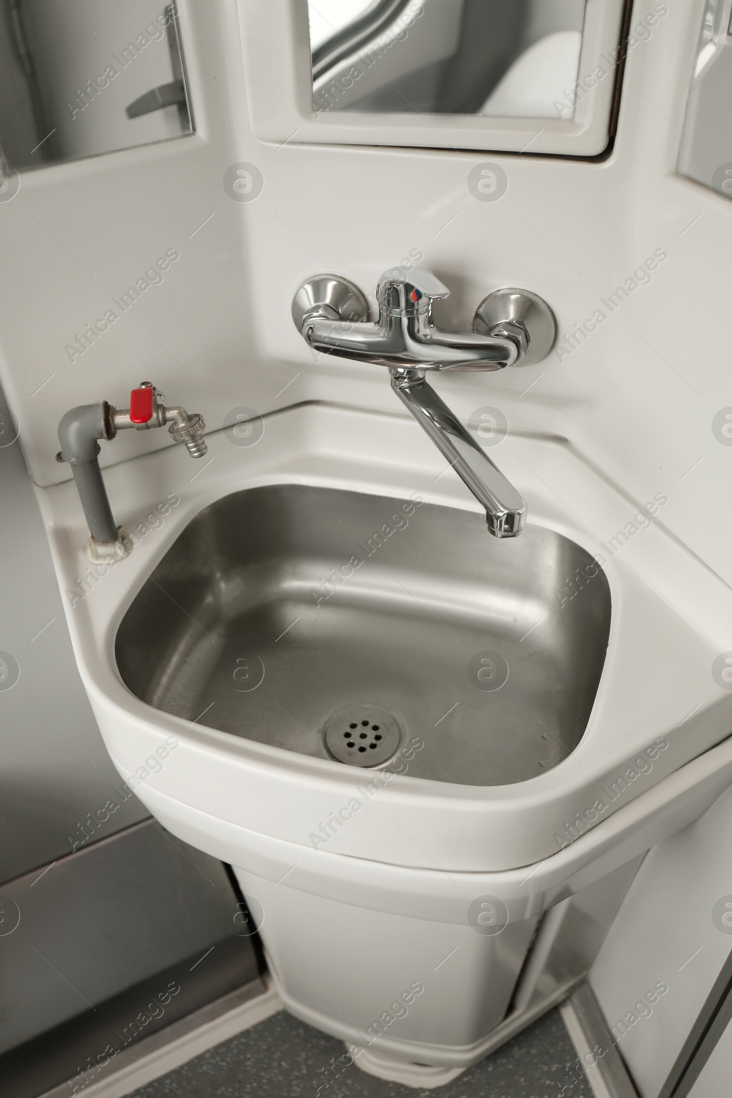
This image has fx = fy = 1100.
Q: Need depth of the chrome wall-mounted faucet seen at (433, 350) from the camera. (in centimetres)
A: about 81cm
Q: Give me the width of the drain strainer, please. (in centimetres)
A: about 6cm
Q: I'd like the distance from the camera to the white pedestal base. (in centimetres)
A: about 116cm
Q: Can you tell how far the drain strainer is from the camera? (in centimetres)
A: about 92cm
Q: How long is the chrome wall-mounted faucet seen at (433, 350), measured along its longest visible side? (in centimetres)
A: about 23cm
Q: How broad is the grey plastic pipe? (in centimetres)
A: about 3cm
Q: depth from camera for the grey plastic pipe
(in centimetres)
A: about 84cm
